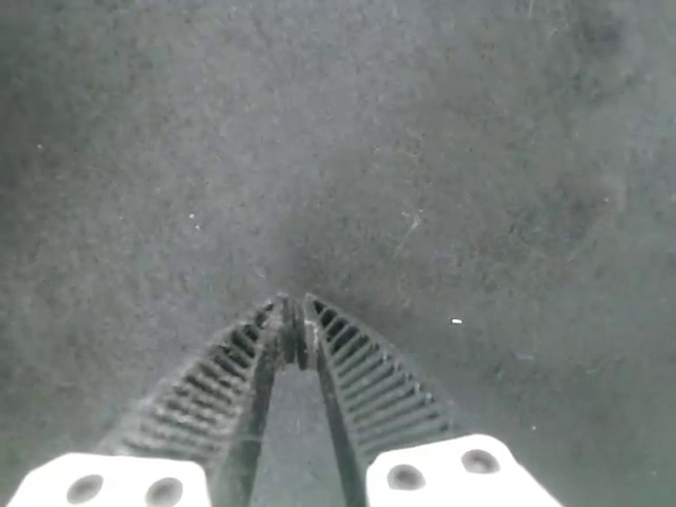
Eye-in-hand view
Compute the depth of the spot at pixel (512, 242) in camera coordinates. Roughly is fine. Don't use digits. Thirteen centimetres.
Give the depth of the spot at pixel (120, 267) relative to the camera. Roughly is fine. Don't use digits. Thirteen centimetres.
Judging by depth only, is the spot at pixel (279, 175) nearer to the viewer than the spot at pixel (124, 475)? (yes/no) No.
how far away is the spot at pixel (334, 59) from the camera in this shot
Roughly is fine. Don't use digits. Thirteen centimetres.
